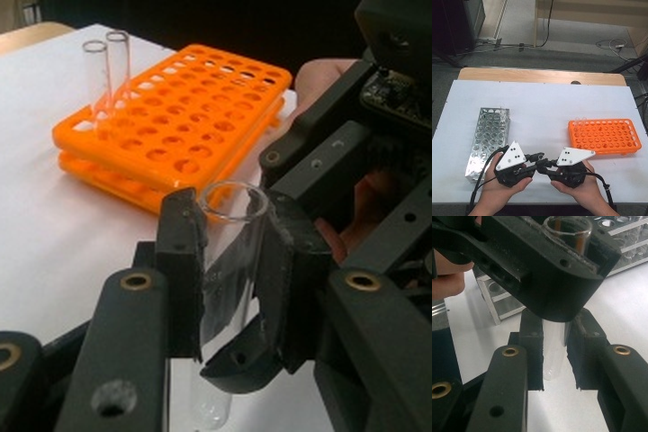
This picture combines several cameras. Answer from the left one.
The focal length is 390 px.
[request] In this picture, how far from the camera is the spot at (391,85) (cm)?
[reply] Estimated at 13.6 cm.
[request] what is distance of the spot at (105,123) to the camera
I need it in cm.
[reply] Around 28.0 cm.
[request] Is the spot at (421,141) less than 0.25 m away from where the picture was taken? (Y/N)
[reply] Y.
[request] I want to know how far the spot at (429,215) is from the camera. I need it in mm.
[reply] Maybe 109 mm.
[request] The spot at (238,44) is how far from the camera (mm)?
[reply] 1140 mm from the camera.
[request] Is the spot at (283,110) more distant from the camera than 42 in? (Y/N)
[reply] N.
